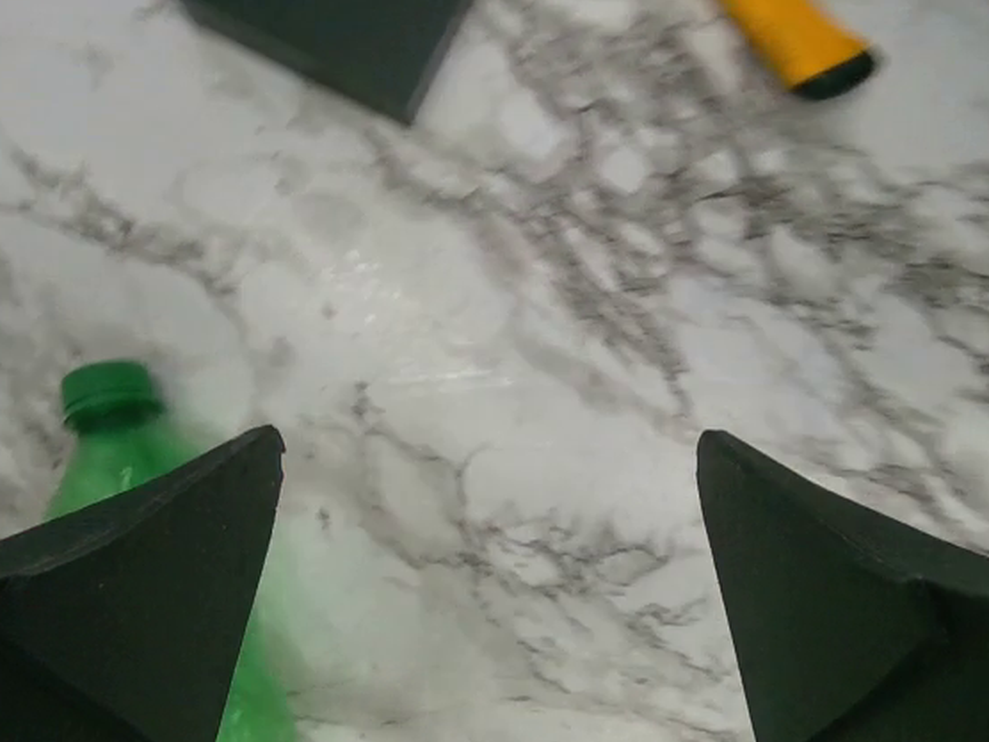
Query: Please estimate how far the green plastic bottle lies ahead of the gripper tips along its pointing axis.
Result: 5.2 centimetres along the approach axis.
Query: Does the green plastic bottle sit on the left-hand side of the gripper in this picture? True or false?
Result: true
